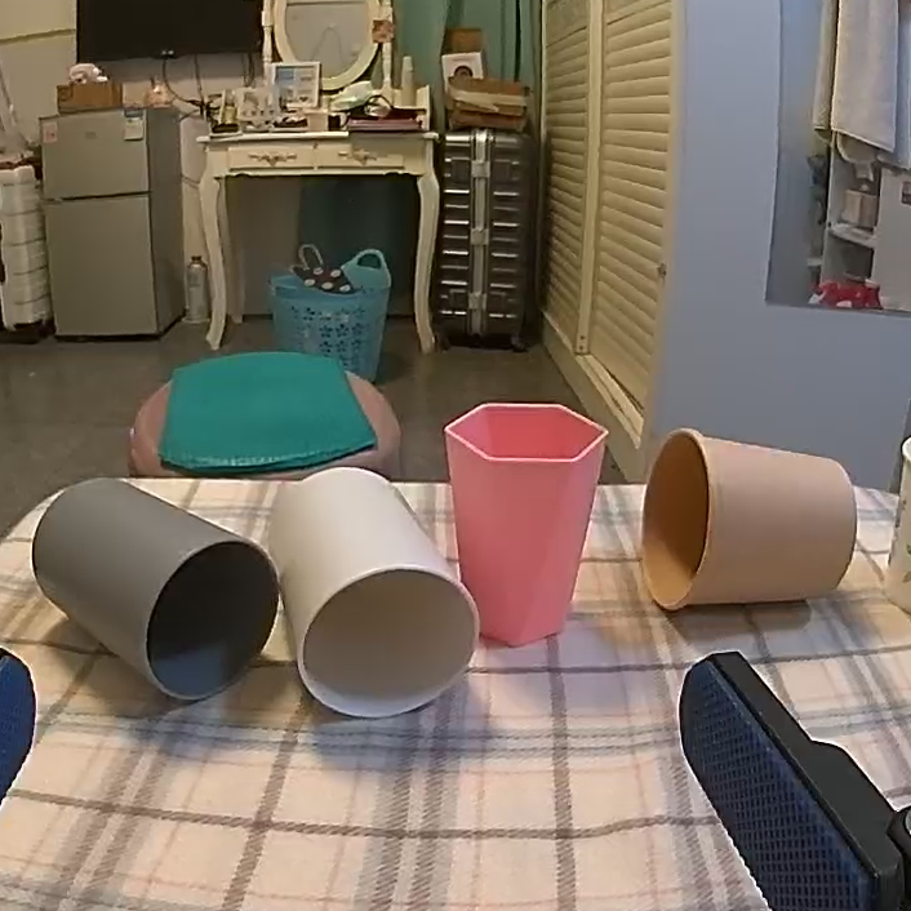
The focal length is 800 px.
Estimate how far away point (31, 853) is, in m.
0.231
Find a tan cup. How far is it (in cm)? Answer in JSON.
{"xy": [738, 524], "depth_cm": 32.2}
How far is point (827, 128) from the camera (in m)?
1.201
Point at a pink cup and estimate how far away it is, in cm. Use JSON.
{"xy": [523, 465], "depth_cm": 30.9}
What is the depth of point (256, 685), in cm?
32.4
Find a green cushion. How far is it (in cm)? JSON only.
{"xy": [243, 413], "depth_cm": 73.9}
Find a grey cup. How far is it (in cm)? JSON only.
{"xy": [121, 564], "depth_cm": 30.2}
